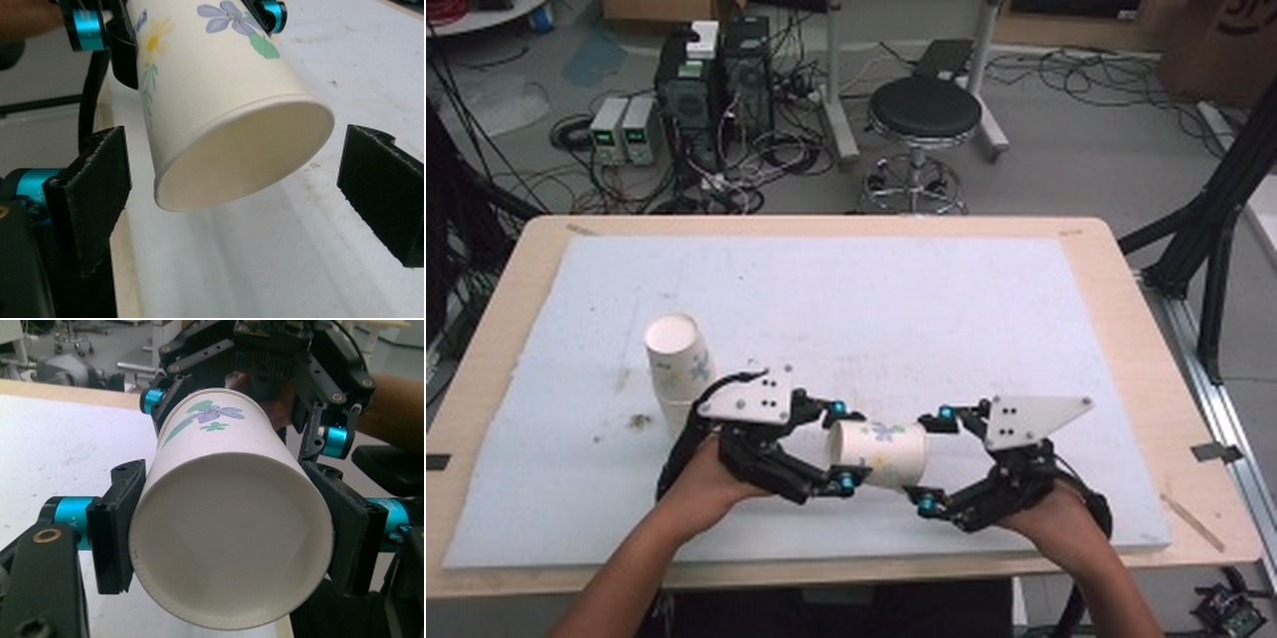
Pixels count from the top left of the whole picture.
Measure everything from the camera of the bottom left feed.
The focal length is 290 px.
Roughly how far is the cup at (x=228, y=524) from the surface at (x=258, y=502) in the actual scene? 0.4 inches
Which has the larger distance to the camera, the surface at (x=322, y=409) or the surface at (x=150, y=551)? The surface at (x=322, y=409)
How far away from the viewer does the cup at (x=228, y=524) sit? 3.0 inches
